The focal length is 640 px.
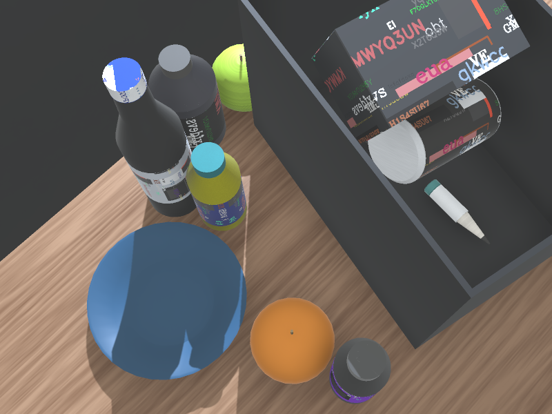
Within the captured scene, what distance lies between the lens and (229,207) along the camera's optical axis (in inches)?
24.76

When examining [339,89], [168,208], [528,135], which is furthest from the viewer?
[168,208]

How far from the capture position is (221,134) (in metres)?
0.71

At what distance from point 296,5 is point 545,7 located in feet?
0.68

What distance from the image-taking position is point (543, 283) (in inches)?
25.67

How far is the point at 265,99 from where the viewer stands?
621 mm

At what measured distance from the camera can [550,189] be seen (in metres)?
0.64

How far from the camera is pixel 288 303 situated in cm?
58.9

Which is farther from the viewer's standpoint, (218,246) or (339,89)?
(218,246)

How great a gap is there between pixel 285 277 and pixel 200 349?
11.2cm

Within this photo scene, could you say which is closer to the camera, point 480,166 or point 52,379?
point 52,379

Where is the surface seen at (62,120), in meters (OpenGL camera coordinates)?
(-0.385, 0.156, -1.159)

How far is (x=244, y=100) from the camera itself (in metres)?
0.69

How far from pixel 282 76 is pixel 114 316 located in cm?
29.7

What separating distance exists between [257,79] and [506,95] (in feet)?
0.79

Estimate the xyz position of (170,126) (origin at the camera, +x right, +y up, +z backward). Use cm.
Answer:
(-9.1, 6.9, -55.5)

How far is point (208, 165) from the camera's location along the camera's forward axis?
1.875 feet

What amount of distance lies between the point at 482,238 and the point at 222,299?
273 mm

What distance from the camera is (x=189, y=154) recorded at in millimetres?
611

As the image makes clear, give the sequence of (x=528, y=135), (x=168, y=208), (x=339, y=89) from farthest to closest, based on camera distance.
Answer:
(x=168, y=208) > (x=528, y=135) > (x=339, y=89)

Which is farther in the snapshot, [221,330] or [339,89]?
[221,330]

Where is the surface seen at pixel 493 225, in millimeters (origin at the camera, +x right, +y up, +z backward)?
(227, -20, -673)

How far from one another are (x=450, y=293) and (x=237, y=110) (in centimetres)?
34.5
